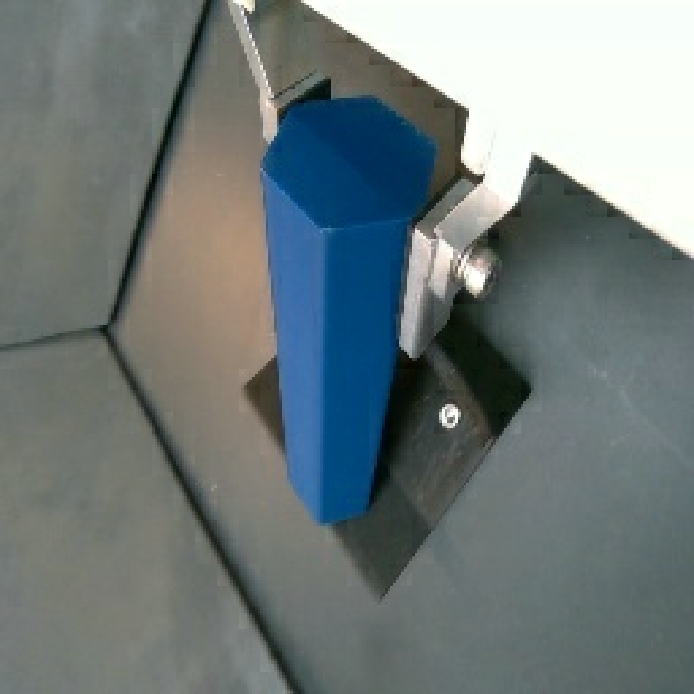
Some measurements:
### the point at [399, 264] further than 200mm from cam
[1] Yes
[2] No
[2]

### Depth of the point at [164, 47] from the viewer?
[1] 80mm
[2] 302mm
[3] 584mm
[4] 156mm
[2]

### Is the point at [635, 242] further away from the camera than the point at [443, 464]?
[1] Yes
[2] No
[2]

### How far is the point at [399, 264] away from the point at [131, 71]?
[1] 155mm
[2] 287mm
[2]

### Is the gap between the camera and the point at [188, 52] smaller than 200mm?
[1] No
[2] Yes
[1]

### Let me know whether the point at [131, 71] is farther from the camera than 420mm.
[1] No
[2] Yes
[1]

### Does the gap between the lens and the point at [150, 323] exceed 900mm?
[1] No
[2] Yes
[1]

